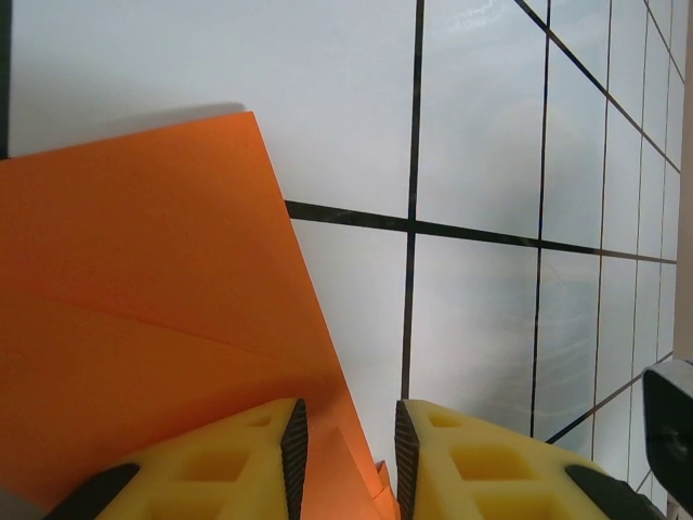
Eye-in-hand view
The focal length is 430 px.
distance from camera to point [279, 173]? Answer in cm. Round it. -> It's roughly 10 centimetres from the lens.
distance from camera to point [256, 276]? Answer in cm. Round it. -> It's roughly 9 centimetres from the lens.
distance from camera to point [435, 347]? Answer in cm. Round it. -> It's roughly 14 centimetres from the lens.
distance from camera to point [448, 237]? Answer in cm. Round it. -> It's roughly 15 centimetres from the lens.
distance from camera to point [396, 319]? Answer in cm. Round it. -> It's roughly 13 centimetres from the lens.
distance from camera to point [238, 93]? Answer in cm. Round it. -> It's roughly 9 centimetres from the lens.
